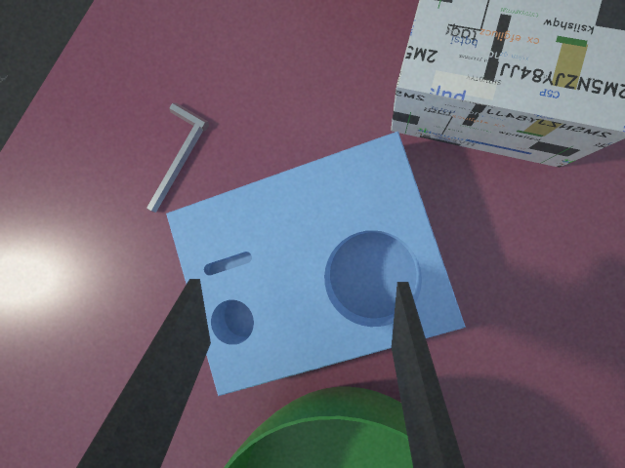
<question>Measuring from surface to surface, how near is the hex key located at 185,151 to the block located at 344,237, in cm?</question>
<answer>1.6</answer>
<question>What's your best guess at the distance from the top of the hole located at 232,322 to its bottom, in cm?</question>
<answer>1.5</answer>
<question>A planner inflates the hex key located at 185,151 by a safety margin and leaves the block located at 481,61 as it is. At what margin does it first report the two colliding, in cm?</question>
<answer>8.7</answer>
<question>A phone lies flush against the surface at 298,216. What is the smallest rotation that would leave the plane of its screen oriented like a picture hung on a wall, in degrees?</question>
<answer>90</answer>
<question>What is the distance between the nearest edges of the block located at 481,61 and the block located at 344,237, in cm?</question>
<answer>0.6</answer>
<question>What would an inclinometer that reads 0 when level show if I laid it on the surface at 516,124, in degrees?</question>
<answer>90</answer>
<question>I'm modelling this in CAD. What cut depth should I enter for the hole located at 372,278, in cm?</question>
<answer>2.0</answer>
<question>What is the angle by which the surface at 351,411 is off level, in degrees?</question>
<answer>89</answer>
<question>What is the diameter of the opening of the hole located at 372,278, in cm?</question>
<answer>3.8</answer>
